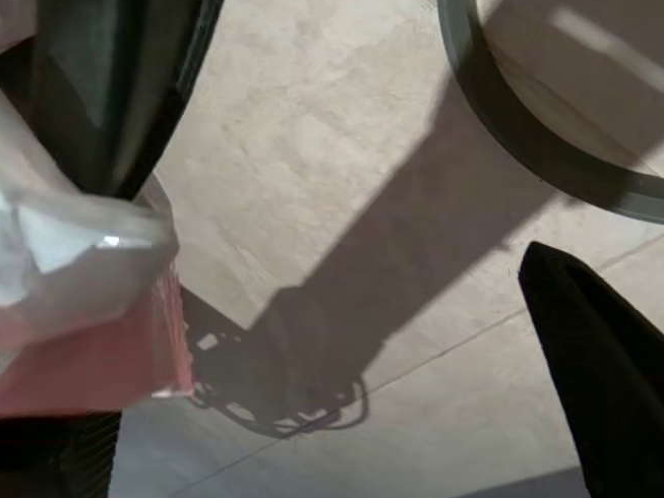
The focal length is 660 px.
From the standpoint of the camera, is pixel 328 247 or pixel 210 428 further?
pixel 210 428

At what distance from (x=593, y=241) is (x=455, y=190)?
0.09 m

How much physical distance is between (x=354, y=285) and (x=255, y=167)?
121 millimetres

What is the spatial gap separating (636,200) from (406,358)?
0.24 m

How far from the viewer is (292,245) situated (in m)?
0.51

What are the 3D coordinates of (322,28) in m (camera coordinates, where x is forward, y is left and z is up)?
(0.370, 0.006, 0.120)

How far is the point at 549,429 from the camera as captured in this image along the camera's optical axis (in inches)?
21.90

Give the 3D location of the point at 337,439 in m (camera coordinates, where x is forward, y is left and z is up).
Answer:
(0.690, -0.005, -0.202)

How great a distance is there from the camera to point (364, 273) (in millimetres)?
501

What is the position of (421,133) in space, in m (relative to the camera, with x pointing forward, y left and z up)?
(0.398, -0.052, 0.067)

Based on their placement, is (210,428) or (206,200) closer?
(206,200)

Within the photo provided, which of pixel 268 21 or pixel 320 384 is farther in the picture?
pixel 320 384

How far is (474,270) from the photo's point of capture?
461 millimetres

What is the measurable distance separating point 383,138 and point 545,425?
0.971 feet

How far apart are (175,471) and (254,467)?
18.6 cm

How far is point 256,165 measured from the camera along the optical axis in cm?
46.0

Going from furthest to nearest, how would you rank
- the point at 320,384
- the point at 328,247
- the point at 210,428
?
the point at 210,428 > the point at 320,384 > the point at 328,247

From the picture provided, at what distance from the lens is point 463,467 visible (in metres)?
0.64

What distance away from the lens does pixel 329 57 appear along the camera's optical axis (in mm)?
380

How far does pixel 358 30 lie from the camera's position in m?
0.36

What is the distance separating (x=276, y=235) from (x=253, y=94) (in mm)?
123

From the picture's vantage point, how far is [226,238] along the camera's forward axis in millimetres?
527

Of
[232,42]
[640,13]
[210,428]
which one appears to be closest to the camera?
[640,13]
